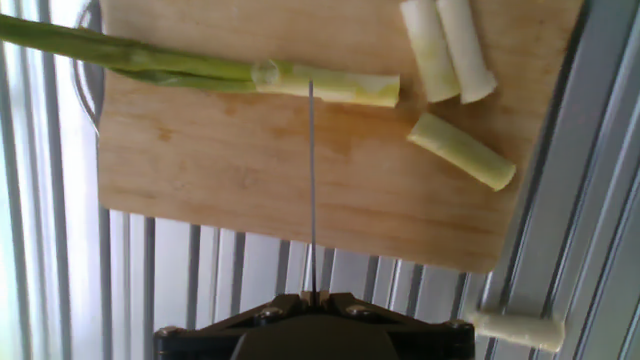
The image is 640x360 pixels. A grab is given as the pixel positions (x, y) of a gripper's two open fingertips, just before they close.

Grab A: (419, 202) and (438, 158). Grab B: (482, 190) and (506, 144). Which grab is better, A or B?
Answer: B

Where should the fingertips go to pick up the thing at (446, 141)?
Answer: [[443, 172], [479, 122]]

